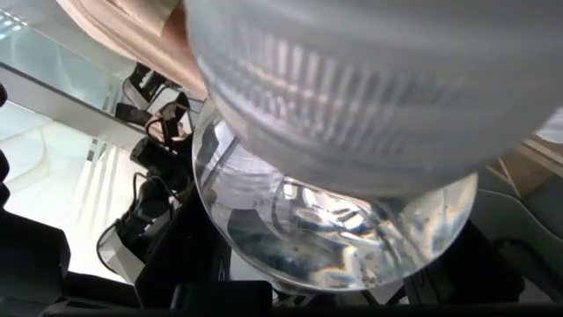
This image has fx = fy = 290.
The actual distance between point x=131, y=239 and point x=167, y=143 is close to 220 mm.
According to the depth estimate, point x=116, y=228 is 598 mm from the camera.
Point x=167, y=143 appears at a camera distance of 580 mm.
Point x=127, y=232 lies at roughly 593 mm from the camera.
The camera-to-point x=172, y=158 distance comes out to 585 mm.
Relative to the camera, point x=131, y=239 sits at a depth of 597 mm.
